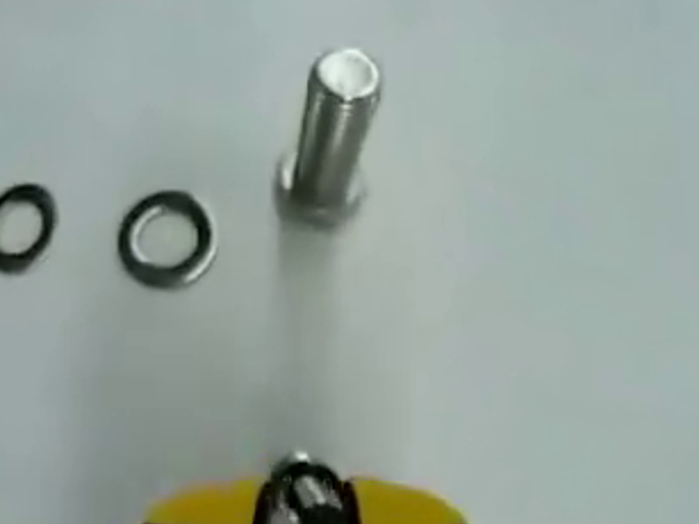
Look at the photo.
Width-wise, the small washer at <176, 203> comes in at 0.034 meters.
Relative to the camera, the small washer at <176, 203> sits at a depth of 0.167 meters.
